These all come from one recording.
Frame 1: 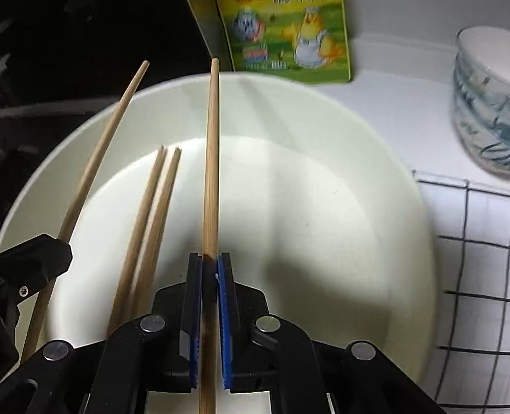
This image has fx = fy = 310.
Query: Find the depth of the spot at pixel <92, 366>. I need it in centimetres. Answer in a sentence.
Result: It's roughly 6.3 cm from the lens.
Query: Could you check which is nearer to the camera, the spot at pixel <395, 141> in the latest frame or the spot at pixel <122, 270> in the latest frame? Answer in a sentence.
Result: The nearer one is the spot at pixel <122, 270> in the latest frame.
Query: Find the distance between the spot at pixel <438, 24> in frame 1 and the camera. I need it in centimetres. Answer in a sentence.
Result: The spot at pixel <438, 24> in frame 1 sits about 22.1 cm away.
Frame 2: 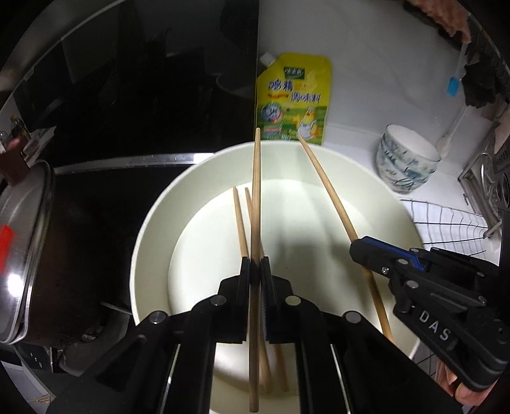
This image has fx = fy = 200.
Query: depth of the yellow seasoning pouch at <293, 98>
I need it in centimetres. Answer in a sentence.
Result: It's 27.4 cm away.
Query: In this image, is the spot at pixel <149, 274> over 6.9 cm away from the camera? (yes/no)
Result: yes
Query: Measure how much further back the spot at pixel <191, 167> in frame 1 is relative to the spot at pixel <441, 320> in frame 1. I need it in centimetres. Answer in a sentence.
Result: The spot at pixel <191, 167> in frame 1 is 7.2 cm farther back.
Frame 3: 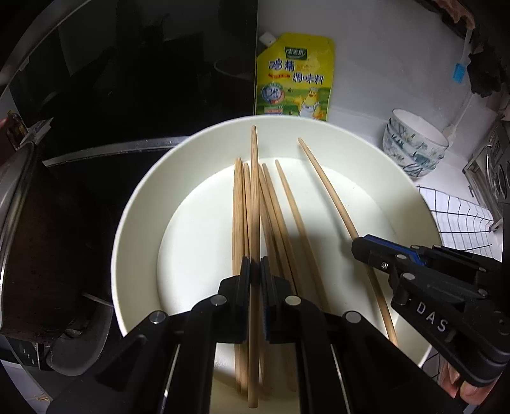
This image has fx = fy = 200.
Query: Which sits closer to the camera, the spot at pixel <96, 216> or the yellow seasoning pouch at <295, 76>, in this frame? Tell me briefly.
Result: Closer: the spot at pixel <96, 216>
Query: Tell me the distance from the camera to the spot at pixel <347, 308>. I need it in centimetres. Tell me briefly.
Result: About 15.0 cm from the camera.
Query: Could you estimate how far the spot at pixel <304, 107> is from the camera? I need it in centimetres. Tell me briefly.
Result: Around 27.6 cm.
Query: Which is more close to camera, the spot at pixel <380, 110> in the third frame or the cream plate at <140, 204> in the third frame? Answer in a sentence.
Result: It's the cream plate at <140, 204> in the third frame.
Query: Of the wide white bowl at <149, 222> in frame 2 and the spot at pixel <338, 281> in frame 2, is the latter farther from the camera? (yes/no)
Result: yes
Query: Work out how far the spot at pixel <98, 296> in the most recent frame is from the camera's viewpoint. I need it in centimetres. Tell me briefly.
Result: Estimated at 11.5 cm.
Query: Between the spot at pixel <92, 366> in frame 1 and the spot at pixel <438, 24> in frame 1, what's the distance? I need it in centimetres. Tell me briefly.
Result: Around 35.3 cm, point to point.
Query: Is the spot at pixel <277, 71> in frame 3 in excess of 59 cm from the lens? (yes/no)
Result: no
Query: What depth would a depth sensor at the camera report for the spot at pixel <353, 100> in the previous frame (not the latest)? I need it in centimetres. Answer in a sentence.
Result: It's roughly 27.9 cm from the lens.
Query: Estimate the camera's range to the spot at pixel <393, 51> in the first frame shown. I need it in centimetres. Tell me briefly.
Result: Depth: 26.4 cm.
